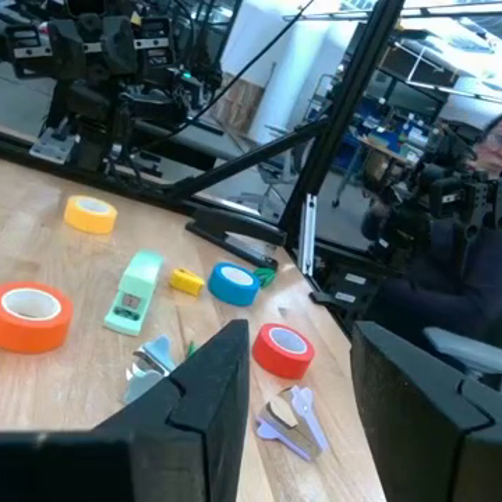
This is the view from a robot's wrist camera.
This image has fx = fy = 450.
| sideways offset of the orange tape at column 18, row 318 from fingertips | left by 18.4 centimeters |
| measured depth of the orange tape at column 18, row 318 | 32.8 centimeters |
